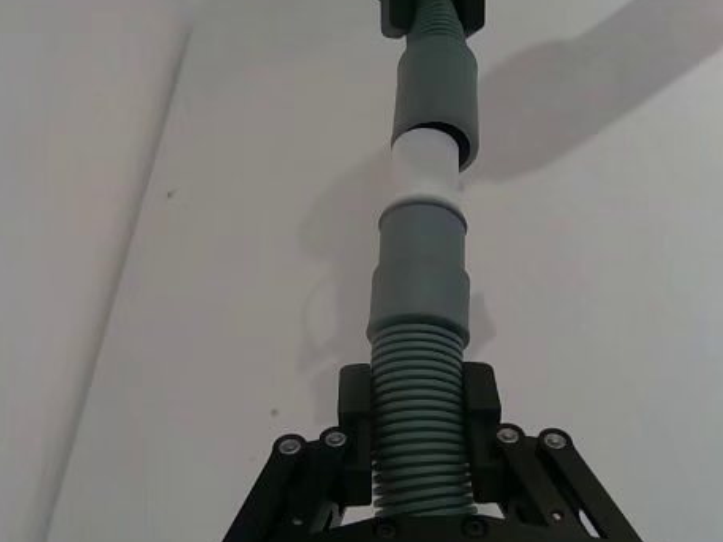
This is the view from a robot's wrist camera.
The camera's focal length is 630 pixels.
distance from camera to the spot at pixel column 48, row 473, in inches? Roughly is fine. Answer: About 16 inches
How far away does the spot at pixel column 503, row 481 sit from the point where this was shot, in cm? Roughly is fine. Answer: About 14 centimeters
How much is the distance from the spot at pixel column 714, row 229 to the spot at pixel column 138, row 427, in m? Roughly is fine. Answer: About 0.37 meters
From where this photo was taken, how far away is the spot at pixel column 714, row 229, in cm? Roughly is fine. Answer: About 35 centimeters
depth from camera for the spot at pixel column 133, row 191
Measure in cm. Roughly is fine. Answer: About 59 centimeters
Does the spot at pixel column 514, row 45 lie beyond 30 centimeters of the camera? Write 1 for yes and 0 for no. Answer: 1
